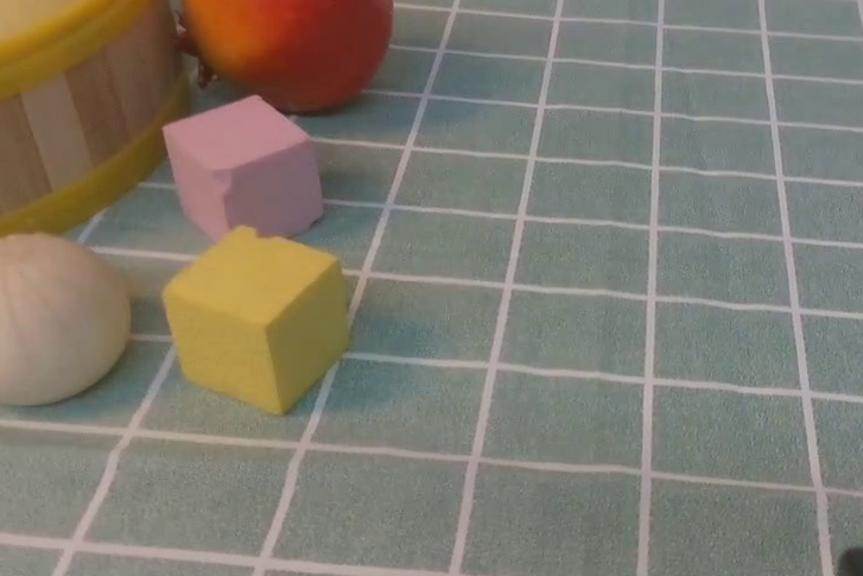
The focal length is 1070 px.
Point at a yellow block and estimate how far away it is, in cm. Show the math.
Position in the image: (254, 302)
Opposite edges: (169, 283), (344, 350)
Span in pixels = √((344 − 169)² + (350 − 283)²) = 187 px
True span ≈ 5.3 cm
Depth = focal length × true span ÷ span in pixels = 1070 × 5.3 ÷ 187 = 30.3 cm
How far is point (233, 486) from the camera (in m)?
0.291
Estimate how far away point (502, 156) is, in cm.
41.4
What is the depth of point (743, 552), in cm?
28.3
